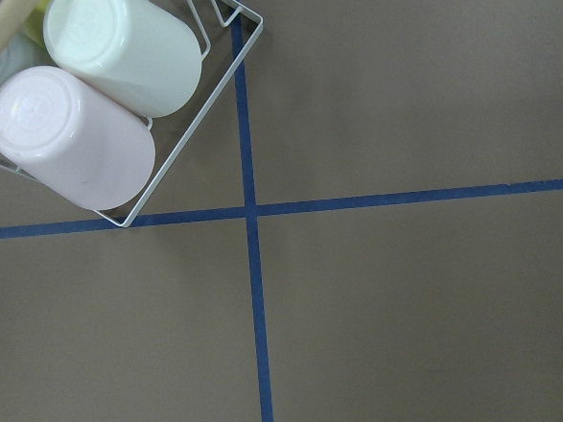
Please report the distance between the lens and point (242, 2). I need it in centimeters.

About 41.9 centimeters.

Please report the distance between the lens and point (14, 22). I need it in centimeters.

About 23.7 centimeters.

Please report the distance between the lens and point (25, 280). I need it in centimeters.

About 38.4 centimeters.

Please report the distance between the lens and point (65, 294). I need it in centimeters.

About 38.3 centimeters.

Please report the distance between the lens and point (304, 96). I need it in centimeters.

About 40.9 centimeters.

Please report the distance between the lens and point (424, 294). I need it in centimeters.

About 38.8 centimeters.

